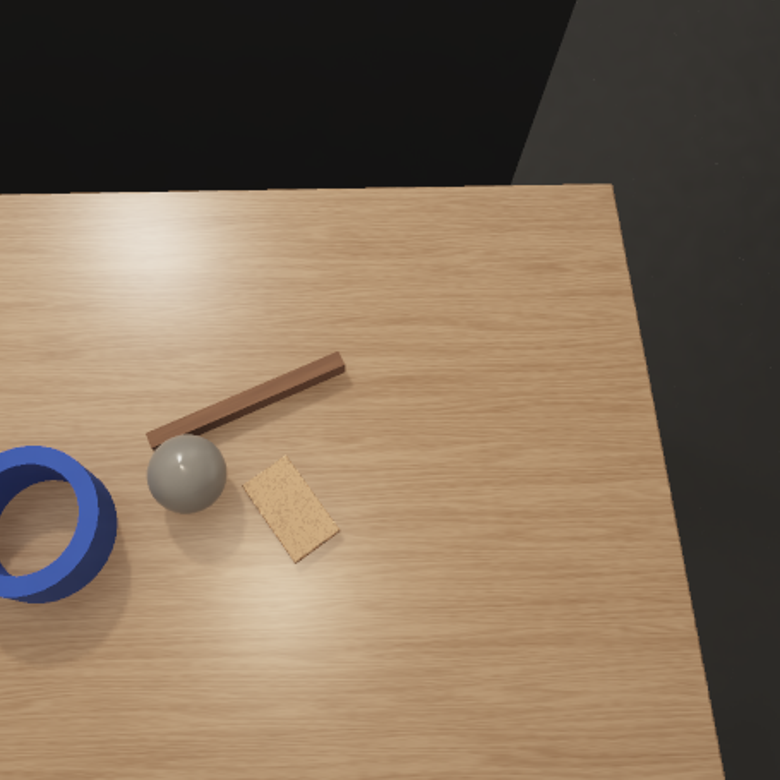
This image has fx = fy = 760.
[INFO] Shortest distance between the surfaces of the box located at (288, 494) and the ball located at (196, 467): 14 mm
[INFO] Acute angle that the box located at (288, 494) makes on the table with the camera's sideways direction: 53°
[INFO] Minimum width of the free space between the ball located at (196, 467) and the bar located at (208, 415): 7 mm
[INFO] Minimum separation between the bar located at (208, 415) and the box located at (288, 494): 45 mm
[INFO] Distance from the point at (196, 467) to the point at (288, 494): 77 mm
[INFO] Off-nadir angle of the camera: 21°
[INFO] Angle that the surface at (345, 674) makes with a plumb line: 90°
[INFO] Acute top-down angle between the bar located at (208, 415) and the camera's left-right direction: 26°
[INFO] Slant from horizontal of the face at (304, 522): 0°
